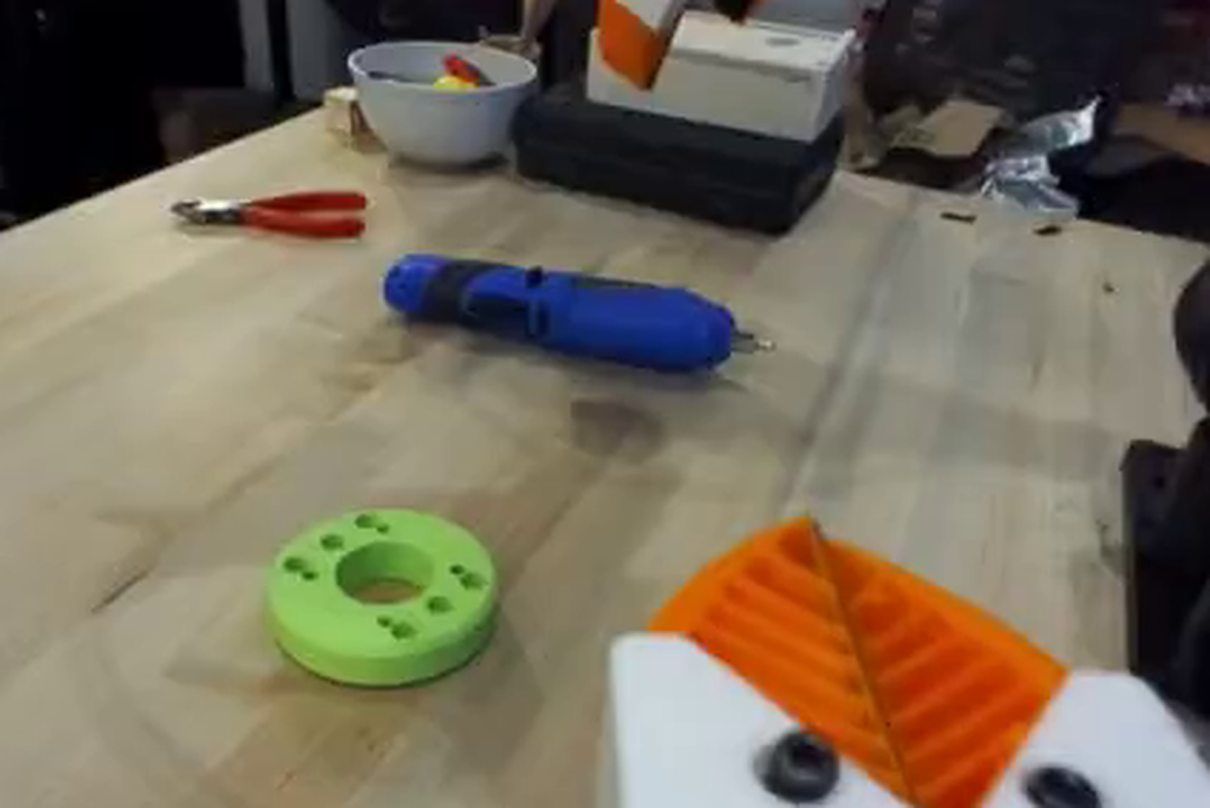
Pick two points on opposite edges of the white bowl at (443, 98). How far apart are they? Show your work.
Physical size ~ 12.2 cm
Edges: (358, 97), (517, 109)
Apparent size = sqrt((517 - 358)**2 + (109 - 97)**2) = 159 px
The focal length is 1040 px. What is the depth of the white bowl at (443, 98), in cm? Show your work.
Depth = focal length * physical size / apparent size = 1040 * 12.2 / 159 = 79.8 cm
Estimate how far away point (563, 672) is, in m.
0.394
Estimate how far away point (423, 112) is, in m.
0.788
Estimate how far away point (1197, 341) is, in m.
0.393
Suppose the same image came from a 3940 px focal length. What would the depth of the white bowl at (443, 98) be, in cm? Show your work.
Depth = focal length * physical size / apparent size = 3940 * 12.2 / 159 = 302.3 cm
